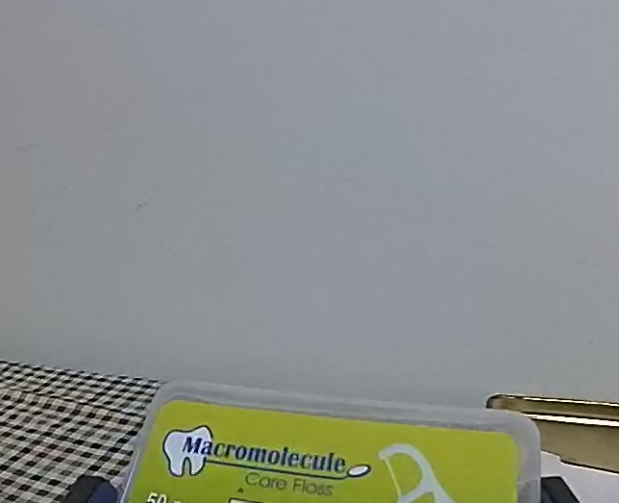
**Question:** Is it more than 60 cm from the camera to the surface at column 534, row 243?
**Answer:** no

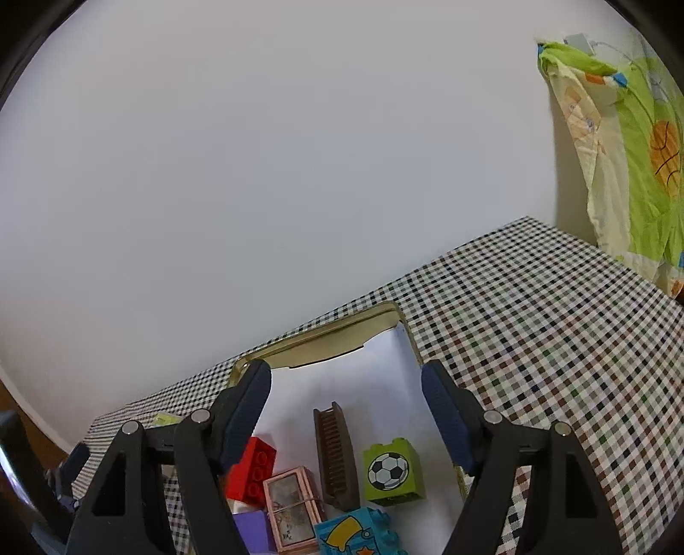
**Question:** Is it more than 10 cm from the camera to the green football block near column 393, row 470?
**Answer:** yes

